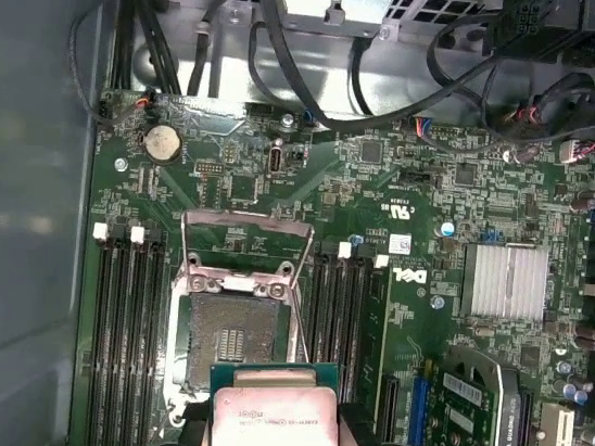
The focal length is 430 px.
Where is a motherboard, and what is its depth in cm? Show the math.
Position in the image: (255, 236)
Edge pixels: (83, 274), (590, 319)
Size in the image = sqrt((590 - 83)^2 + (319 - 274)^2) = 509 px
True size: about 31.1 cm
Depth = focal length * true size / size in the image = 430 * 31.1 / 509 = 26.3 cm
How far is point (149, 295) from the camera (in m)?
0.25
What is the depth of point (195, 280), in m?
0.25
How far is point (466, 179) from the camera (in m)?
0.26
